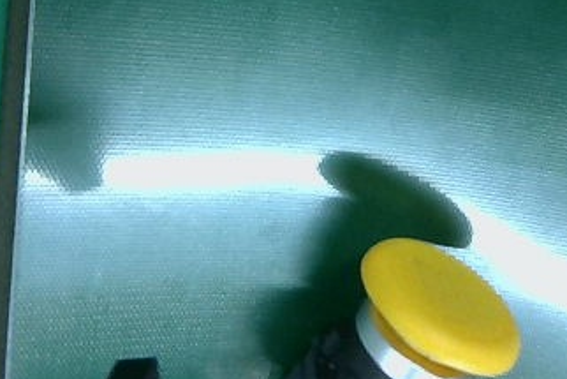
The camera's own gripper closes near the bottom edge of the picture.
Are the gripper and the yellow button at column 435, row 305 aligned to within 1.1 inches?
Yep.

